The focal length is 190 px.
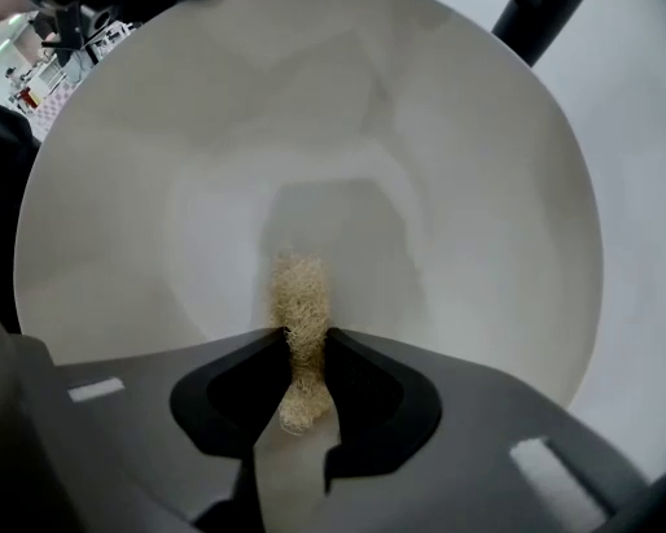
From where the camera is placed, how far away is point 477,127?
9.0 centimetres

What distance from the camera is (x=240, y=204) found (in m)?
0.10

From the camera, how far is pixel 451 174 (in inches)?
3.91

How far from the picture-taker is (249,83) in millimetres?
85

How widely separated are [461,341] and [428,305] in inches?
1.50

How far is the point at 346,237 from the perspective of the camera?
0.11 m

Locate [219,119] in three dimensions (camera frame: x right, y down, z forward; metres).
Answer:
(-0.074, -0.094, 0.092)

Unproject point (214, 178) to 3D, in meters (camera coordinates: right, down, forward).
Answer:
(-0.074, -0.054, 0.101)

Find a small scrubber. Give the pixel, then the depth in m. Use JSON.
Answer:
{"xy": [301, 292], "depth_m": 0.106}

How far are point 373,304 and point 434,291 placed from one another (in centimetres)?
3.8

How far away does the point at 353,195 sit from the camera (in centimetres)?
10.5

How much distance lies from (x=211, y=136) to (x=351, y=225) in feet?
0.35

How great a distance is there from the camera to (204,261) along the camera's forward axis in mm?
111

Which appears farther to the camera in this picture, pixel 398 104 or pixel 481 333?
pixel 481 333

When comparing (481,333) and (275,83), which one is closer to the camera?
(275,83)

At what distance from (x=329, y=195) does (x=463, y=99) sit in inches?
4.38

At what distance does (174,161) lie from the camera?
95 mm
